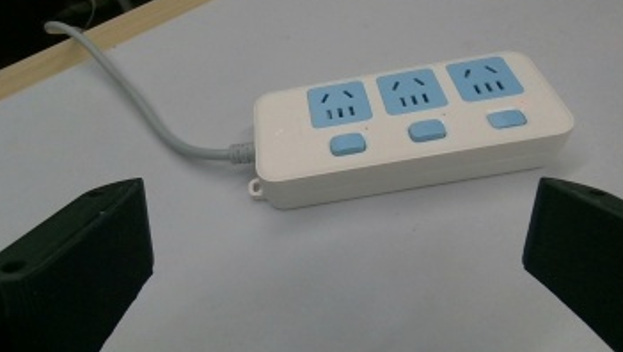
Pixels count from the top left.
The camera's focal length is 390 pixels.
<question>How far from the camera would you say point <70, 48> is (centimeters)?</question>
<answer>Its depth is about 36.5 centimeters.</answer>
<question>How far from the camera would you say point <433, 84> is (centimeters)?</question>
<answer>Its depth is about 22.5 centimeters.</answer>
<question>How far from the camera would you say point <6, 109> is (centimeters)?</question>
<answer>Its depth is about 31.7 centimeters.</answer>
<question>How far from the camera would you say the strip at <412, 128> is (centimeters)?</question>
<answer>Its depth is about 20.4 centimeters.</answer>
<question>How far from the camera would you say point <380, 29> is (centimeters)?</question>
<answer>Its depth is about 31.3 centimeters.</answer>
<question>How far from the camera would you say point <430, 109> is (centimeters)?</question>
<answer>Its depth is about 21.4 centimeters.</answer>
